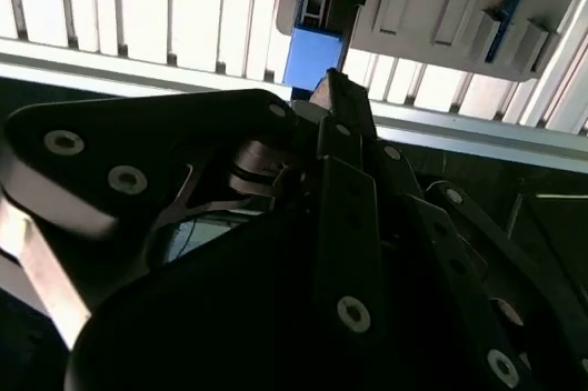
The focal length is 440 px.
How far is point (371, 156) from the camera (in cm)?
12.3
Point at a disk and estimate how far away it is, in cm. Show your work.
Position in the image: (312, 50)
Endpoints: (307, 90), (319, 31)
Span in pixels = sqrt((319 - 307)^2 + (90 - 31)^2) = 60 px
Physical span: about 2.6 cm
Distance from the camera = focal length * physical span / span in pixels = 440 * 2.6 / 60 = 19.1 cm
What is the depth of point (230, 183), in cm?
10.9
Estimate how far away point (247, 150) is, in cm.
10.8
